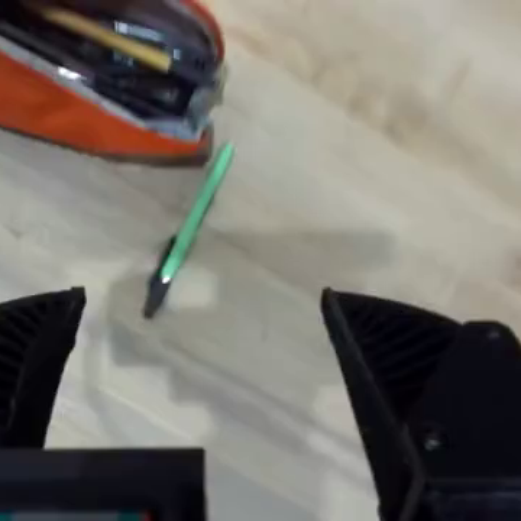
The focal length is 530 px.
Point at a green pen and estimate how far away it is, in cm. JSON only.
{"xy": [183, 240], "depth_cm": 39.5}
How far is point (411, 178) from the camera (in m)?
0.409
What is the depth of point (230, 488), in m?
0.410
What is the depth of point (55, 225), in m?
0.397
